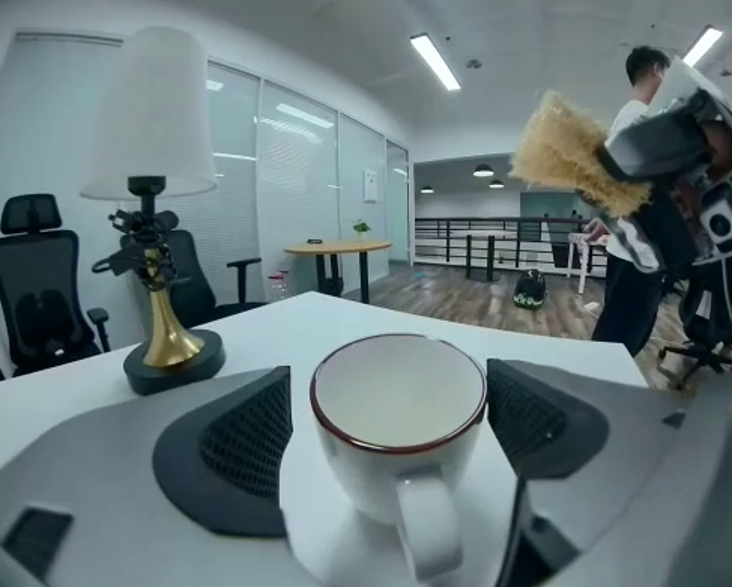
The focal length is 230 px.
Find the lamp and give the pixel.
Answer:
(155, 175)

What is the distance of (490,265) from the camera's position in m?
3.200

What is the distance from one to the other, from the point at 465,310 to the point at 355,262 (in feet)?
5.119

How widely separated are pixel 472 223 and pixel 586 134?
503.2cm

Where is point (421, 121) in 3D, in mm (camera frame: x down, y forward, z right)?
(-3378, 3578, 1051)

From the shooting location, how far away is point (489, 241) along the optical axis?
308.2 centimetres

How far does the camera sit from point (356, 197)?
292.4 centimetres

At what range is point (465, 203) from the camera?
501.0cm

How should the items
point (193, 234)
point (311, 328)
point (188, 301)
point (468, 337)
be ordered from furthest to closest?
point (193, 234)
point (188, 301)
point (311, 328)
point (468, 337)

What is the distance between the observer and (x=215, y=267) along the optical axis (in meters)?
1.728

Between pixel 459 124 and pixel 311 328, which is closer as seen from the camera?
pixel 311 328

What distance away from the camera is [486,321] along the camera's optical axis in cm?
197.8

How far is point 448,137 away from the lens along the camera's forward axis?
341.5 cm

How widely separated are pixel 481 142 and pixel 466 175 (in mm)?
1740

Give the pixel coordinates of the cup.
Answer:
(399, 416)

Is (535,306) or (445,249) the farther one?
(445,249)

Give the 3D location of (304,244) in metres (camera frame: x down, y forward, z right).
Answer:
(-0.475, 2.199, -0.620)

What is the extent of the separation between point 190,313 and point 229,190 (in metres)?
1.088

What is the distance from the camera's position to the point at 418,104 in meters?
3.479

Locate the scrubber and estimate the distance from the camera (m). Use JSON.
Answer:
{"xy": [568, 151], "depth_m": 0.076}
